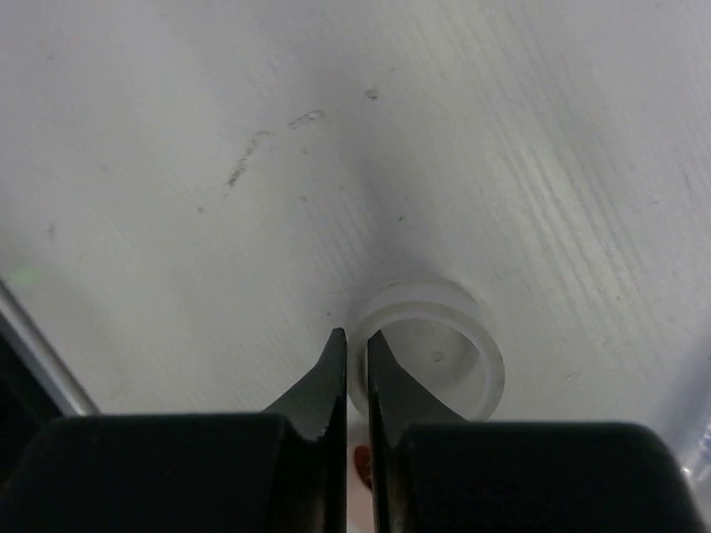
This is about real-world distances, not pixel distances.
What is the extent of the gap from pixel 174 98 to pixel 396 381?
118mm

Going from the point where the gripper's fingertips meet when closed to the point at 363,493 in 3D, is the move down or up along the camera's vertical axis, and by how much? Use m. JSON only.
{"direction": "down", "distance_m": 0.071}

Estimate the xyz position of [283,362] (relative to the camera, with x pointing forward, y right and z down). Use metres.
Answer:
(0.168, -0.031, 0.034)

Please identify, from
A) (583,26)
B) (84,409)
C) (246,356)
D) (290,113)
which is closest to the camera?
(583,26)

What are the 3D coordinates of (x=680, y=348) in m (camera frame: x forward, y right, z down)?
(0.141, 0.103, 0.024)

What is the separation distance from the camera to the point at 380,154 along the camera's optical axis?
139 mm

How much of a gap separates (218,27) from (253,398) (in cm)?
13.3

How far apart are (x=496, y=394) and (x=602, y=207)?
72mm

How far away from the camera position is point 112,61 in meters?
0.145

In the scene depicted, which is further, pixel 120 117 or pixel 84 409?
pixel 84 409

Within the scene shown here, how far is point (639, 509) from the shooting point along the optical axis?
0.030 meters

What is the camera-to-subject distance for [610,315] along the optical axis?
14.2 centimetres

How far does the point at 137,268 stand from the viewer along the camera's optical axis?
0.166 meters

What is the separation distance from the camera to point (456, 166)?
0.136 m

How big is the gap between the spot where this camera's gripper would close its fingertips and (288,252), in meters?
0.036

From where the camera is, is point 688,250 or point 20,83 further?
point 20,83

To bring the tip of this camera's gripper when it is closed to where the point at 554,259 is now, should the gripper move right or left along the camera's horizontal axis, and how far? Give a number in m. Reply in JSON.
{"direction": "right", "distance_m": 0.062}

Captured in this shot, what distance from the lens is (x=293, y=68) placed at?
0.136 meters

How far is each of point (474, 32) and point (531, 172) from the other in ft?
0.144

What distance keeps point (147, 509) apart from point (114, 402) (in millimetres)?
188

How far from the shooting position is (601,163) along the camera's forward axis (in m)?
0.129

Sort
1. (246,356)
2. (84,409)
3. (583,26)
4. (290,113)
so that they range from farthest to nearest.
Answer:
1. (84,409)
2. (246,356)
3. (290,113)
4. (583,26)

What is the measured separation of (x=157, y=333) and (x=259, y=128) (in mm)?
92

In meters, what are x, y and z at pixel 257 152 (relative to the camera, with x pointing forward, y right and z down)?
(0.146, -0.036, -0.040)

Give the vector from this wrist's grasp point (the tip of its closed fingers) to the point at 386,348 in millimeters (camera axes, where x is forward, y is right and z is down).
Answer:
(-27, 7, 3)

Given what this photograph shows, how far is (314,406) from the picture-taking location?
0.269 feet
